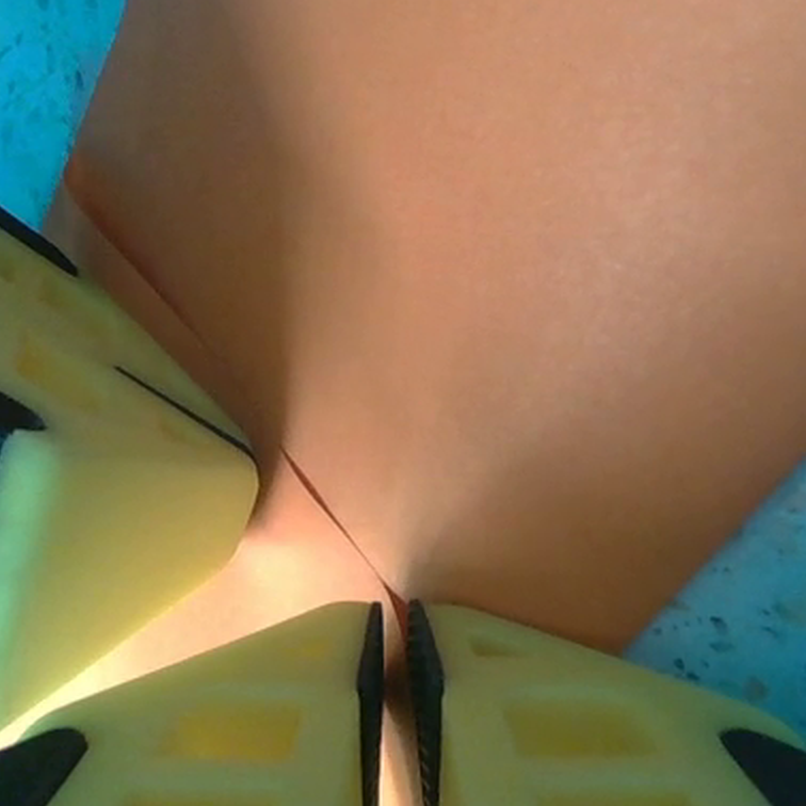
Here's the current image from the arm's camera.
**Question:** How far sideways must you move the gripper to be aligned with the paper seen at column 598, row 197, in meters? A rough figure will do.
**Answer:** 0.02 m right.

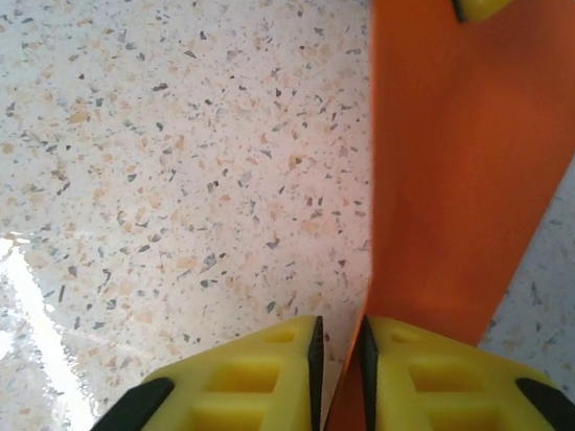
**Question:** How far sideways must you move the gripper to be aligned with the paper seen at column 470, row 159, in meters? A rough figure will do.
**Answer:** 0.04 m right.

